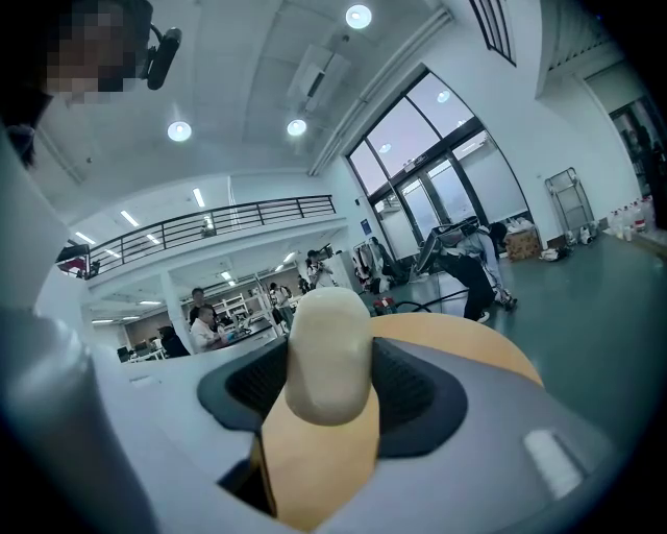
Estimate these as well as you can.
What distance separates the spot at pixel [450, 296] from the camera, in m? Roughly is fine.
Approximately 1.94 m
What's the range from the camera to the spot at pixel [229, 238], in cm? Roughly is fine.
Approximately 290 cm
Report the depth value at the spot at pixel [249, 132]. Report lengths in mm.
Approximately 3179 mm
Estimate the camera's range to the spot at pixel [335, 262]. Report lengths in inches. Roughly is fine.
Approximately 190 in
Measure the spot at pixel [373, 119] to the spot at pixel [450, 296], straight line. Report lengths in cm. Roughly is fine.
Approximately 424 cm
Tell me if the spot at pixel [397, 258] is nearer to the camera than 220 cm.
No
